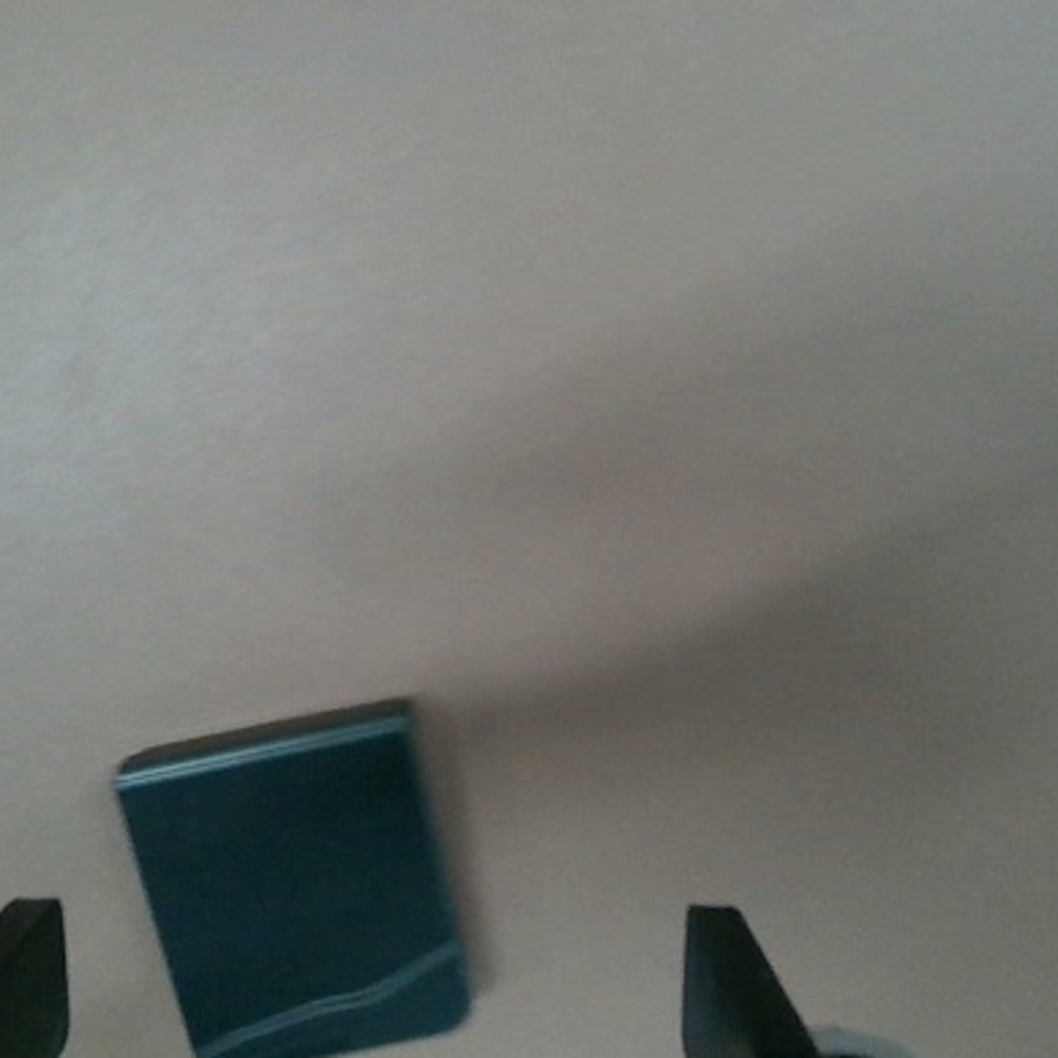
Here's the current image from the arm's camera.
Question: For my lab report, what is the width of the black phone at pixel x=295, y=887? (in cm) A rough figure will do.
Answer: 7

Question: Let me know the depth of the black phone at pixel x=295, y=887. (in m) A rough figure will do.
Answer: 0.25

